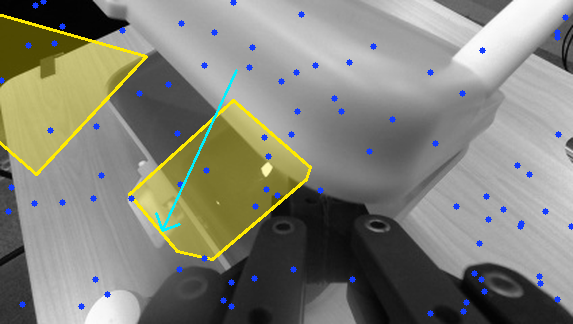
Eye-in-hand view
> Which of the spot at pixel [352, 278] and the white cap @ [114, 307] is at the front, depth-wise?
The spot at pixel [352, 278].
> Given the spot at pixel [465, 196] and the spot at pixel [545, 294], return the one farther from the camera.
The spot at pixel [465, 196].
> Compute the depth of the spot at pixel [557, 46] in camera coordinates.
Around 1161mm.
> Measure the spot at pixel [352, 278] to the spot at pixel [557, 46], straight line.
Around 1592mm.
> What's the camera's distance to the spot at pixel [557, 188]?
Around 272mm.
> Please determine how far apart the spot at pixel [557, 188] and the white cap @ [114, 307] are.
Around 390mm.
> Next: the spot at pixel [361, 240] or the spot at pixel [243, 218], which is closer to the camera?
The spot at pixel [361, 240].
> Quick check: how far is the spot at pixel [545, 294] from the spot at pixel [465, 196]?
Around 257mm.
